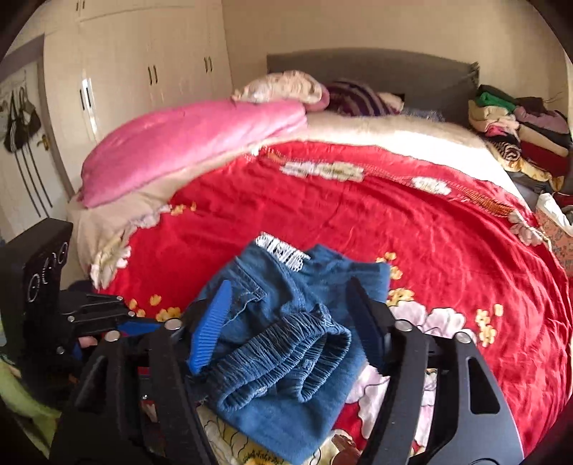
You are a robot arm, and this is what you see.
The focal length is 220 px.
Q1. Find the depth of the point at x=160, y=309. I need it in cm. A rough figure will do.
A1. roughly 24 centimetres

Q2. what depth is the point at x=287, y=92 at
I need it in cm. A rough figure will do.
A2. roughly 111 centimetres

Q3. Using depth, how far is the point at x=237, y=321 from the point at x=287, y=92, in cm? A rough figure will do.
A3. roughly 127 centimetres

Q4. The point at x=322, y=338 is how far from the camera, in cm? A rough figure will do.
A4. roughly 18 centimetres

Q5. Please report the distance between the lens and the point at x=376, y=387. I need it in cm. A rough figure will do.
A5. roughly 15 centimetres

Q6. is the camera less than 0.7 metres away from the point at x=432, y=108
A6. no

